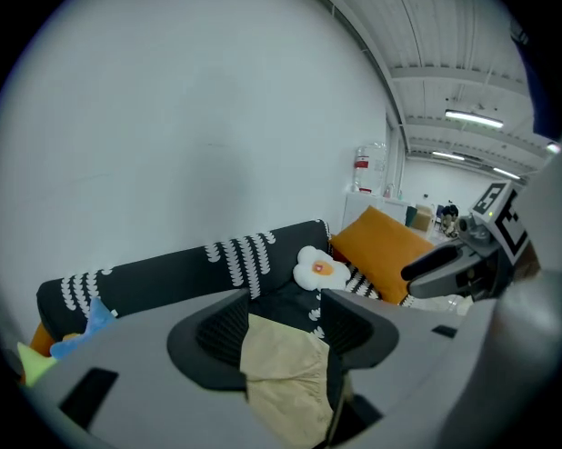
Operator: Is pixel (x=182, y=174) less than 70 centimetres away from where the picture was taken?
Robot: yes
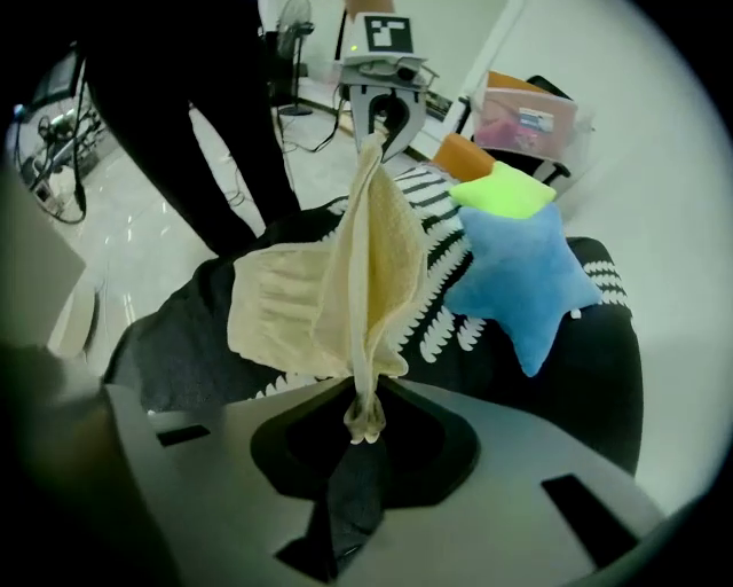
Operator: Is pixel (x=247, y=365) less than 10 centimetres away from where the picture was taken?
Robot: no
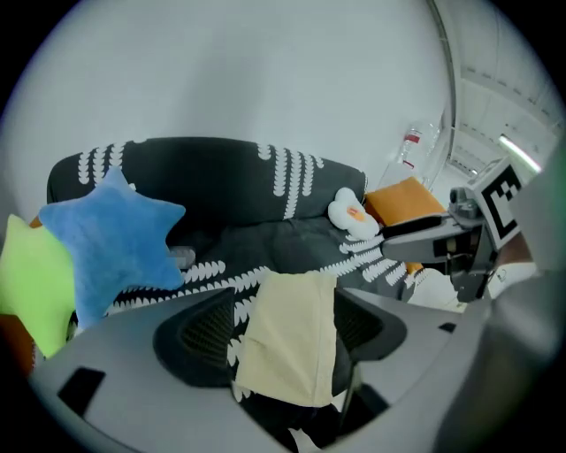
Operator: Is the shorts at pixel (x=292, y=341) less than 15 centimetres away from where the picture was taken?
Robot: no
